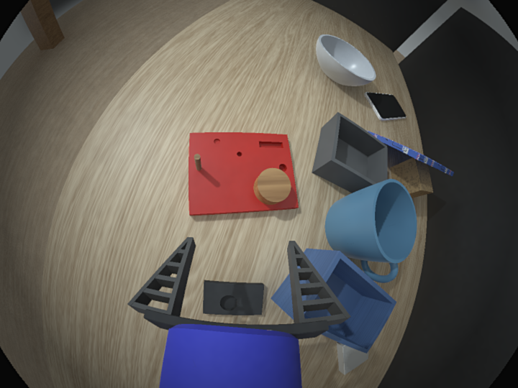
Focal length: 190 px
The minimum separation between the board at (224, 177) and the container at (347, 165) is 1.3 inches.
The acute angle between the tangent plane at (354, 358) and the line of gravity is 90°.
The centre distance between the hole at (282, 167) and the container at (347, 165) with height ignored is 4.4 inches.
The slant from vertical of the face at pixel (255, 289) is 90°.
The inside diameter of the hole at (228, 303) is 0.8 inches.
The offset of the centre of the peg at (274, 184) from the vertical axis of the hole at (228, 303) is 5.4 inches.
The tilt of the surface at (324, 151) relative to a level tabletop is 90°.
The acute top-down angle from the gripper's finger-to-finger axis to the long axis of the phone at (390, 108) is 23°.
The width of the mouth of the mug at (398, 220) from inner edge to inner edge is 3.3 inches.
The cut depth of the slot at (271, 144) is 0.2 inches.
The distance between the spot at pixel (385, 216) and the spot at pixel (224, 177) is 8.7 inches.
